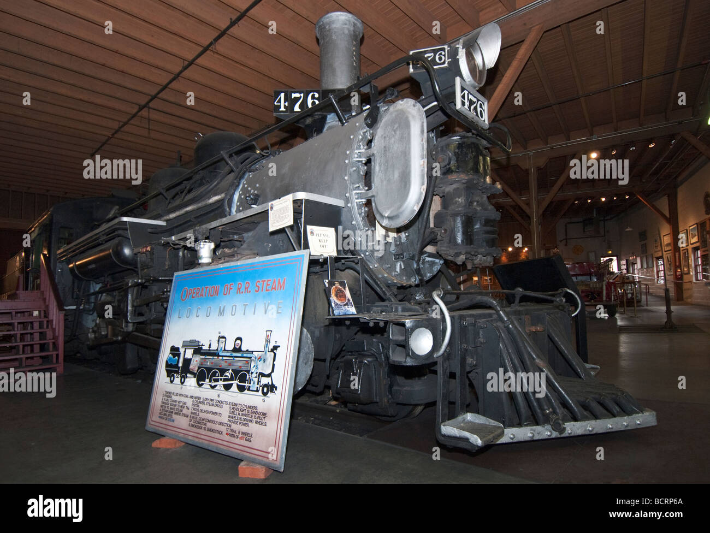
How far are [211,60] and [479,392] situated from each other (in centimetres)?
572

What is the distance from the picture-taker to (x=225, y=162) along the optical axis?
14.4ft

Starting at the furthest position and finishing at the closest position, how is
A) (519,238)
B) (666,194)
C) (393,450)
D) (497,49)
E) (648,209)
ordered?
1. (648,209)
2. (666,194)
3. (519,238)
4. (497,49)
5. (393,450)

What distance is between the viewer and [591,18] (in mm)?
5699

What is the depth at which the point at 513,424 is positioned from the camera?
2.33m

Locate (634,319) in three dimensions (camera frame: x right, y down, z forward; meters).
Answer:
(7.06, 1.34, 10.72)

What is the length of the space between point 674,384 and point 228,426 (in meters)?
3.98

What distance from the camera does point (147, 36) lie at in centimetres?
535

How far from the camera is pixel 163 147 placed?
8.95m

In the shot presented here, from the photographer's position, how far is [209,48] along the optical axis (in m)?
5.66

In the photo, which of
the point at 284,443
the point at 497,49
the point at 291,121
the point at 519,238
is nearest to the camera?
the point at 284,443

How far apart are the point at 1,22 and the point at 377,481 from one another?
6532 mm

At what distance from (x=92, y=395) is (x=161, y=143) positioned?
6007mm

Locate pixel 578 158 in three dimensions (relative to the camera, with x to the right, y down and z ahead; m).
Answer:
(6.92, -3.34, 13.16)

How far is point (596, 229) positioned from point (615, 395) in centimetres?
2905

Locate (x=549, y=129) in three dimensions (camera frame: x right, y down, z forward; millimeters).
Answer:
(4370, -3091, 9570)

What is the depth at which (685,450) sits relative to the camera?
235 cm

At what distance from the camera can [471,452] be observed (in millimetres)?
2398

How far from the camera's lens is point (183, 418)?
102 inches

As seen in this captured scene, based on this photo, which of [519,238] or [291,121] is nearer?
[291,121]

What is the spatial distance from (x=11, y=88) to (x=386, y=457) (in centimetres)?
764

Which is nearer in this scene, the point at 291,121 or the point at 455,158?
the point at 455,158

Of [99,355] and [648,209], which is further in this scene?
[648,209]
